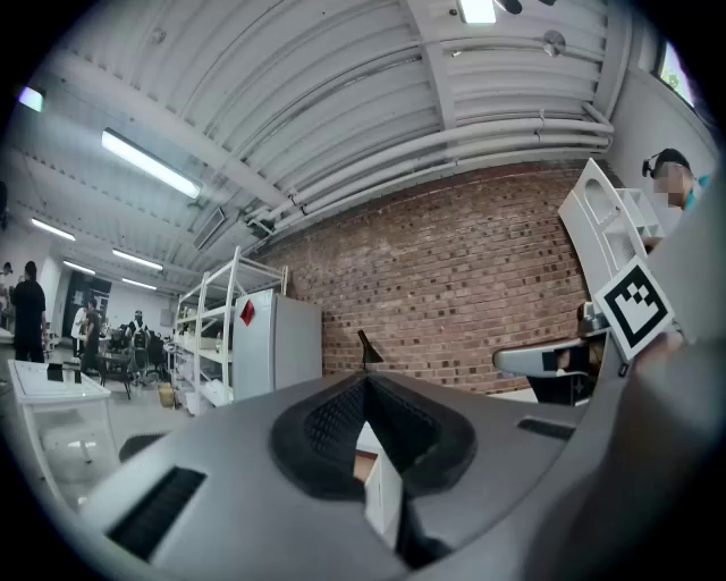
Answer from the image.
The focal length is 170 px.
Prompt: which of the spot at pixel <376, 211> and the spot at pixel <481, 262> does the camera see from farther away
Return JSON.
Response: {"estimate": "spot at pixel <376, 211>"}

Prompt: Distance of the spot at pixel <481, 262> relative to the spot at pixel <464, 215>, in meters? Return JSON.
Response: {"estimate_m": 0.4}

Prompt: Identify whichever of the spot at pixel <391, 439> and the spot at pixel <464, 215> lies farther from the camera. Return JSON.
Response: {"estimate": "spot at pixel <464, 215>"}

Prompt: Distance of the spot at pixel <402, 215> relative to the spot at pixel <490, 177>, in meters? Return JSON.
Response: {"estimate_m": 0.9}

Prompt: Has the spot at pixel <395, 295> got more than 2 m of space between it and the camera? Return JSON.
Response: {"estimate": false}

